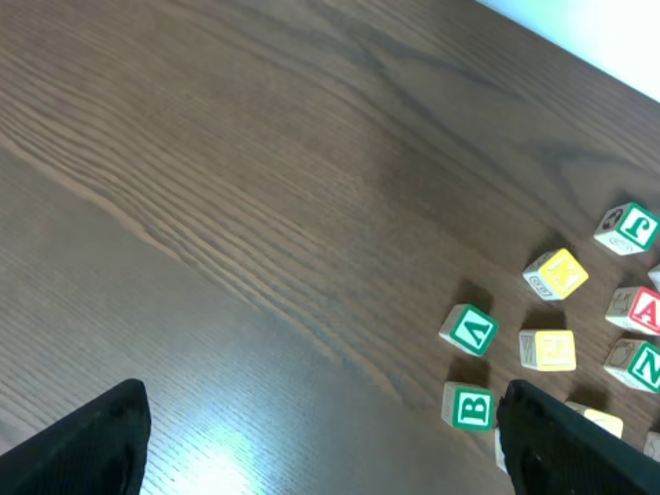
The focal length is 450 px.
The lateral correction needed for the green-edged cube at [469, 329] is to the right.
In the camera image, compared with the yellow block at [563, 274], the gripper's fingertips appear lower.
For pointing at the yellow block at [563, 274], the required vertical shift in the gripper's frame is down.
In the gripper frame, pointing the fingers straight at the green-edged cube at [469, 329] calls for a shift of 11.5 cm right and 13.6 cm down.
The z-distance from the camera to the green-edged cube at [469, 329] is 34.5 cm.
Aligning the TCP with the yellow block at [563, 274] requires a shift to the right.
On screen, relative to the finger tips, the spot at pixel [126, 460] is lower.
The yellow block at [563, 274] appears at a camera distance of 35.1 cm.
